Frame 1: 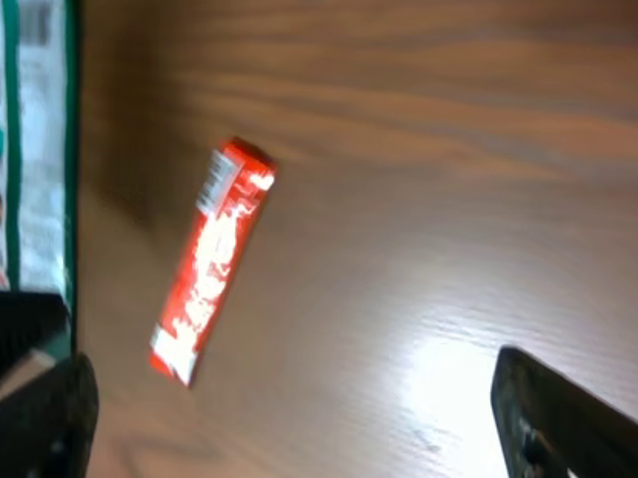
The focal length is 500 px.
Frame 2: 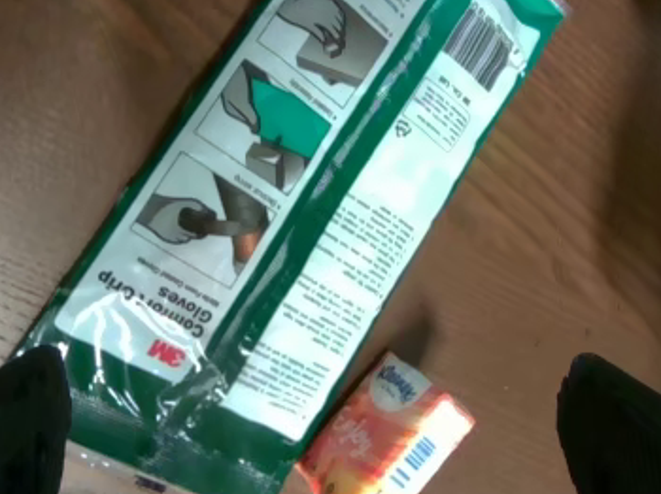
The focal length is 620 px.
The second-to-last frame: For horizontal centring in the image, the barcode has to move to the right.
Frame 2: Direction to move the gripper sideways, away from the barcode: left.
